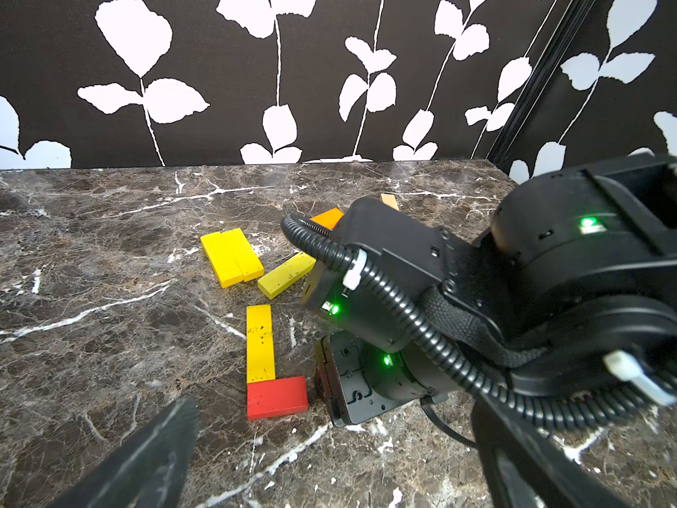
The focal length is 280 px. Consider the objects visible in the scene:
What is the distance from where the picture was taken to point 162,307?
13.68 inches

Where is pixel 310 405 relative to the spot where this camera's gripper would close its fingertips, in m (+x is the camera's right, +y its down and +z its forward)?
(-0.028, 0.102, 0.209)

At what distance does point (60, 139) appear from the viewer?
0.483m

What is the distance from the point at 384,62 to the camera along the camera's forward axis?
1.975 ft

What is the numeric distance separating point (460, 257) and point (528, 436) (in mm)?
89

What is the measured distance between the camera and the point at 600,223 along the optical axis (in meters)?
0.112

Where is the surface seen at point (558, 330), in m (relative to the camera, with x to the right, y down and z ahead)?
(0.082, 0.027, 0.110)

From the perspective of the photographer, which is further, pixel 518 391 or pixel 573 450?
pixel 573 450

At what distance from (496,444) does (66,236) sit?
1.748 feet

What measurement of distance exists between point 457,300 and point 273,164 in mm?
567

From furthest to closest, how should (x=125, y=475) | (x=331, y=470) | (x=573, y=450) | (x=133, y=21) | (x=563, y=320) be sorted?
1. (x=133, y=21)
2. (x=573, y=450)
3. (x=331, y=470)
4. (x=563, y=320)
5. (x=125, y=475)

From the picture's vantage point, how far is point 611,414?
0.349 feet

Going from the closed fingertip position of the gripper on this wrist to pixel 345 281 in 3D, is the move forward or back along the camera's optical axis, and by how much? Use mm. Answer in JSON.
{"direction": "forward", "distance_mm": 29}

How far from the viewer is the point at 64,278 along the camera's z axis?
34.8 cm

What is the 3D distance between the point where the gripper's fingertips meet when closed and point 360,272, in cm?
5.0

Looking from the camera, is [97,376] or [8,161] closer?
[97,376]

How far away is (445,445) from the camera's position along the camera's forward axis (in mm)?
305

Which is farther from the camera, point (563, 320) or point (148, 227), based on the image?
point (148, 227)

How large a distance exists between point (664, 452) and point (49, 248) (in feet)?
2.625

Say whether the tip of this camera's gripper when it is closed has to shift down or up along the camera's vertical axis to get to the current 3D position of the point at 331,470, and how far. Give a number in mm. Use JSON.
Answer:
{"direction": "down", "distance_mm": 142}

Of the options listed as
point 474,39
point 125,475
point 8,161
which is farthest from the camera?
point 474,39

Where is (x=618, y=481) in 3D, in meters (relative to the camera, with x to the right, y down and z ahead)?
(0.296, 0.225, 0.317)

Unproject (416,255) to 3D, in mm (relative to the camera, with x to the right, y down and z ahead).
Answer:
(37, 0, 135)

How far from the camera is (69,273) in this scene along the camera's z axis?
1.160ft

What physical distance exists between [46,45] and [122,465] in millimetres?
618

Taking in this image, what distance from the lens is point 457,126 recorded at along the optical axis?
779mm

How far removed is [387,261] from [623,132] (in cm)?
80.6
